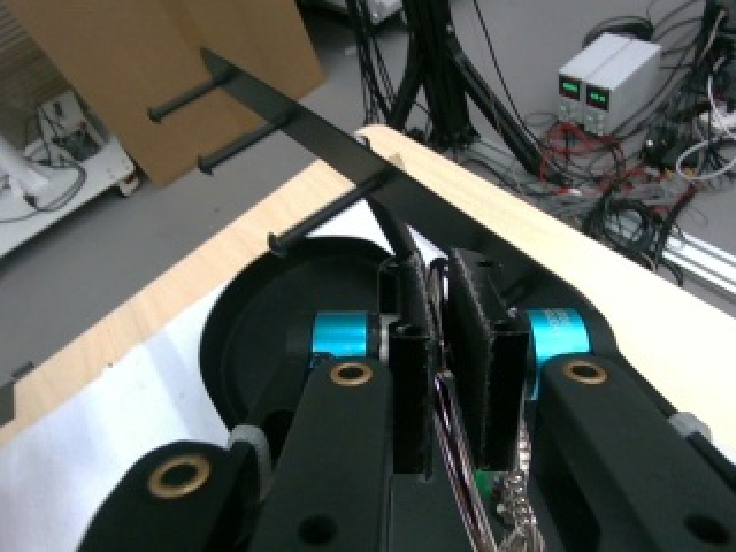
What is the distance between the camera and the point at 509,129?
About 1.24 m.
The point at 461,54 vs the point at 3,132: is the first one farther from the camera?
No.
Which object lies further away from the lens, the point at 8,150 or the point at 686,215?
The point at 8,150.
